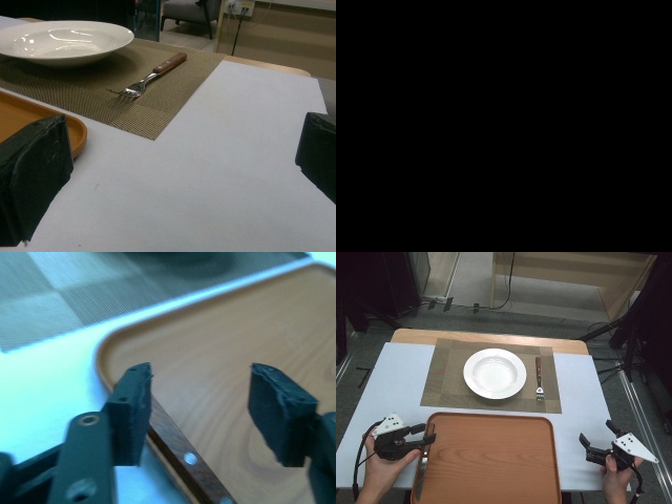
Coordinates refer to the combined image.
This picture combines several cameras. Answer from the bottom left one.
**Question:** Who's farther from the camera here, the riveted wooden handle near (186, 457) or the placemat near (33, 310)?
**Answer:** the placemat

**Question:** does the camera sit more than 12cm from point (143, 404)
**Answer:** no

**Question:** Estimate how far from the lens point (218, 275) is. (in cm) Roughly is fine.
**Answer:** 27cm

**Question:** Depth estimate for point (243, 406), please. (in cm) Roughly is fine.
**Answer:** 16cm

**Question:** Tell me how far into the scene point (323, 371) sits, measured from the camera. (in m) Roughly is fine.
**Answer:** 0.20m

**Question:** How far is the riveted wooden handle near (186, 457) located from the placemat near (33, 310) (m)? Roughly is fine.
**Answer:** 0.16m

